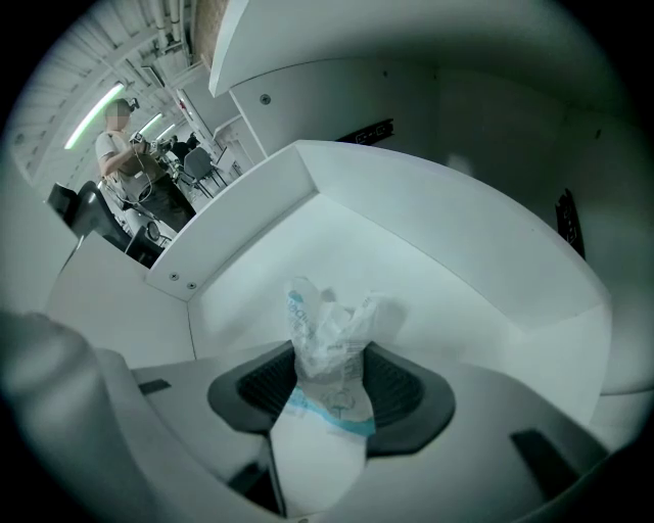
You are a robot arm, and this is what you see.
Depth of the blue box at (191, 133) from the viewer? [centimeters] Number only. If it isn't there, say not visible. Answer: not visible
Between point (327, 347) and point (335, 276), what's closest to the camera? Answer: point (327, 347)
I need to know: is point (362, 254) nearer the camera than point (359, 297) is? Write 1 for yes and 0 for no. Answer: 0
